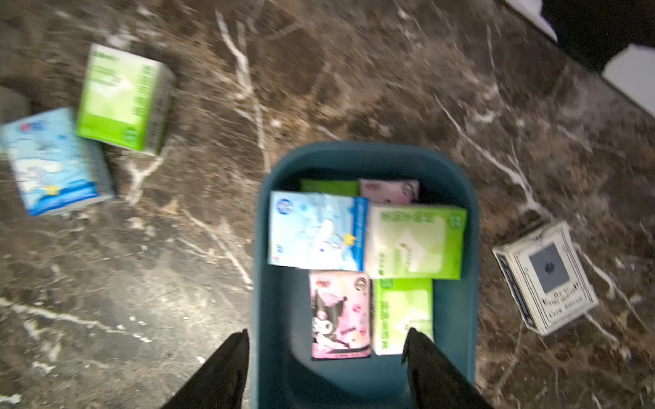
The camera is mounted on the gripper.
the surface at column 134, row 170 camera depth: 22 cm
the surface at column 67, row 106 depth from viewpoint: 21 cm
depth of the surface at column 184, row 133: 22 cm
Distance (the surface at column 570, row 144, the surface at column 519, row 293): 16 cm
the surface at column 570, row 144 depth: 24 cm
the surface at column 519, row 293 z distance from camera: 23 cm
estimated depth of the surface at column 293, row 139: 23 cm
